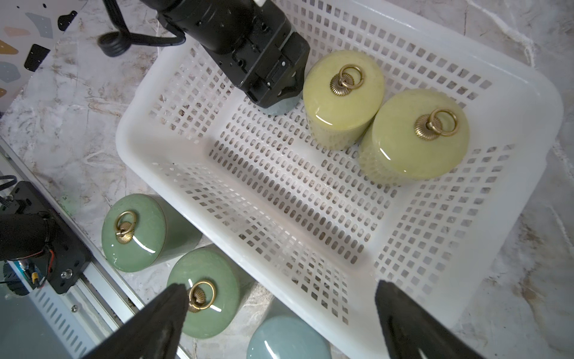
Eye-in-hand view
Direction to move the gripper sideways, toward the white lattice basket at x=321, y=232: right.
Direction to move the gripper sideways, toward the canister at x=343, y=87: right.
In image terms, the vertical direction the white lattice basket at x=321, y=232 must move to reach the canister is up.
